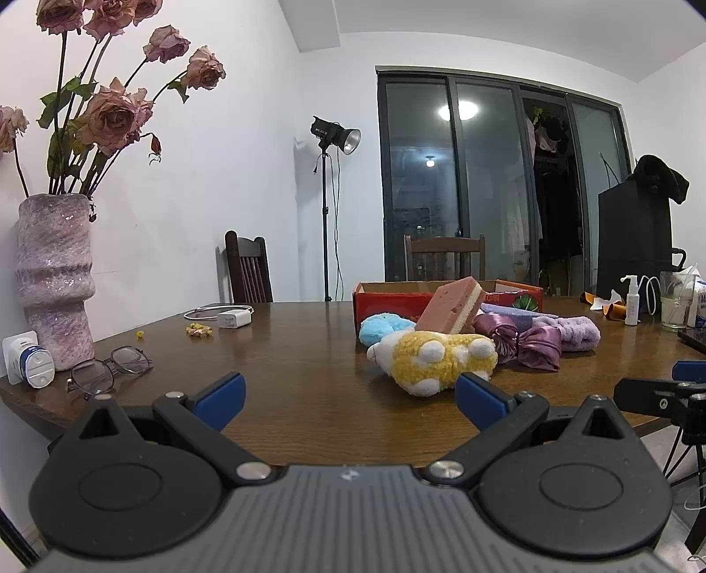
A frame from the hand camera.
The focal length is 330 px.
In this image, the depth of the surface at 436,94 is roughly 2168 millimetres.
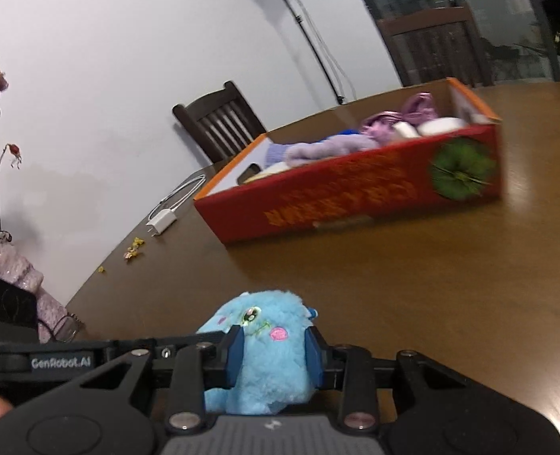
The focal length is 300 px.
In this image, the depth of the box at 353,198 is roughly 263 millimetres.
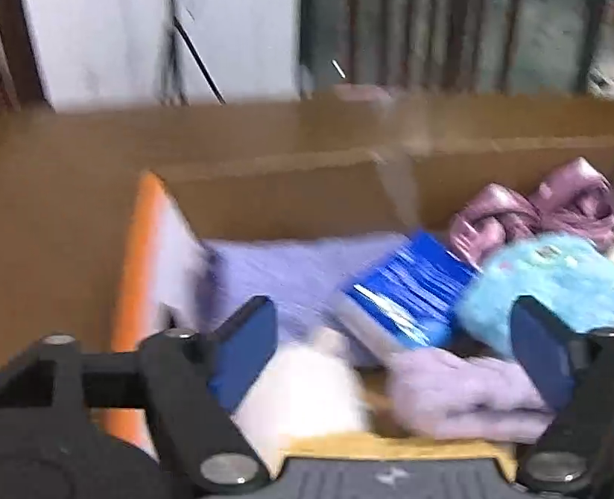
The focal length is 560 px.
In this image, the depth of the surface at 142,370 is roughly 92 millimetres.
